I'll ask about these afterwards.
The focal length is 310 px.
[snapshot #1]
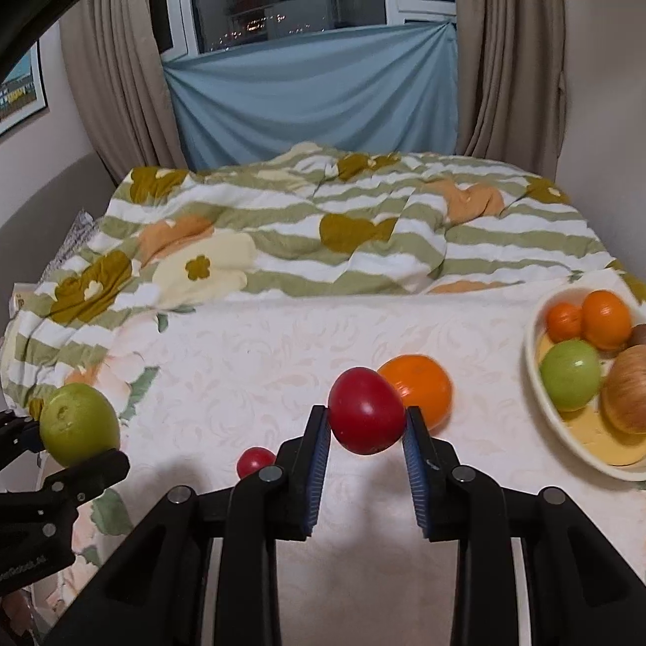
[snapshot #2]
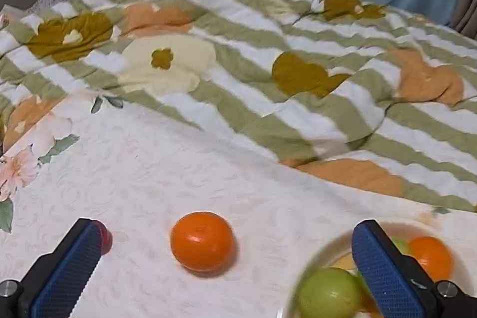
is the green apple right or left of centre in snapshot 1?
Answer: right
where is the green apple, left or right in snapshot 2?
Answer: right
